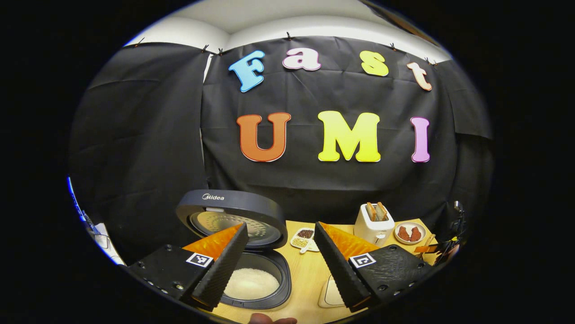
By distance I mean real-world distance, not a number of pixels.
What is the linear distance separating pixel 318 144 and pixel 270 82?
20.37 inches

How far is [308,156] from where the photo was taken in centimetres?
76.6

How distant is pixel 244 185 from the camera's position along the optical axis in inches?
32.75

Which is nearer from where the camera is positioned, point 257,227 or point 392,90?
point 257,227

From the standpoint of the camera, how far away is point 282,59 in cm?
68.8

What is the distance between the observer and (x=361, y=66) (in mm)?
570

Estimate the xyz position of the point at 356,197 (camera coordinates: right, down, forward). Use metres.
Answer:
(0.389, 0.211, 0.705)

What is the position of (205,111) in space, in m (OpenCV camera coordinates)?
(-0.530, -0.386, 0.781)

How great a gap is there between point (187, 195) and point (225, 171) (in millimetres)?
684

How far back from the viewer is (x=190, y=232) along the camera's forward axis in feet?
2.242

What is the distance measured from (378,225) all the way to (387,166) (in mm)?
402

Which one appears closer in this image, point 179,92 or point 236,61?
point 179,92

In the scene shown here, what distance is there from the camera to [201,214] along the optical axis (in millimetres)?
224

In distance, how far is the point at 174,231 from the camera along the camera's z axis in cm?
58.0

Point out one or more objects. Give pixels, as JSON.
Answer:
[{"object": "dark rice cooker", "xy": [255, 279]}, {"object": "pale container", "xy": [333, 292]}]

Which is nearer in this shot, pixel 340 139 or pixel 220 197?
pixel 220 197

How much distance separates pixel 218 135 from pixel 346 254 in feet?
3.008

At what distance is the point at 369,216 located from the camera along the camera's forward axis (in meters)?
0.460
